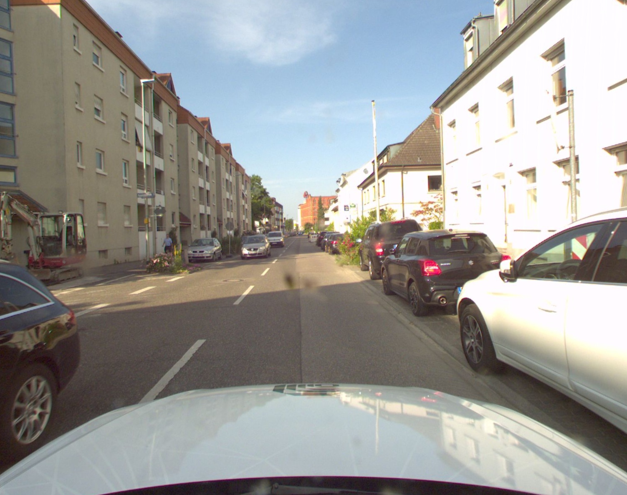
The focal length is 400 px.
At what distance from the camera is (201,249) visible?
74.5ft

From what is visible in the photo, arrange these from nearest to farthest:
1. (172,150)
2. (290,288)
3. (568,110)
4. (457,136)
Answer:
(568,110) < (290,288) < (457,136) < (172,150)

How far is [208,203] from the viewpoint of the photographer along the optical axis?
4665cm

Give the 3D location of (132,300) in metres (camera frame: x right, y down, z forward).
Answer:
(-4.40, 1.26, 9.72)

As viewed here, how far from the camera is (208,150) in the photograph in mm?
46354

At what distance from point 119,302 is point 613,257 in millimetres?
9363

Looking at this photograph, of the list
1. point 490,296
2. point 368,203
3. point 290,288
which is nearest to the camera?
point 490,296

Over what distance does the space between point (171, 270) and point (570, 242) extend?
52.9ft

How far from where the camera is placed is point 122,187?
2339cm

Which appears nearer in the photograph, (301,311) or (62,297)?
(62,297)

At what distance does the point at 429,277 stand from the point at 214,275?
1023 centimetres

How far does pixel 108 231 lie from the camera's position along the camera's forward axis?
71.1 ft

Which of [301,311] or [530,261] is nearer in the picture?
[530,261]

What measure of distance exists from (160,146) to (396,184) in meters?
19.7

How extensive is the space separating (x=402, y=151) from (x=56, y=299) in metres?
35.5

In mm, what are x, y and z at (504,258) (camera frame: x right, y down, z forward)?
(1735, 94, 3760)

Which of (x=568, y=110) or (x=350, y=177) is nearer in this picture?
(x=568, y=110)

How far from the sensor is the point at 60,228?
1511 centimetres

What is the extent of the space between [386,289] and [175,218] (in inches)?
1091

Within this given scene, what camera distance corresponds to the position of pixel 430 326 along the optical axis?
6518mm

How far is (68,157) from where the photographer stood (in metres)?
17.9

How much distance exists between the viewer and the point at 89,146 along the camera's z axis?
19.9m

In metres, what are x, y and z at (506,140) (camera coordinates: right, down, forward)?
(6.84, -3.76, 14.47)
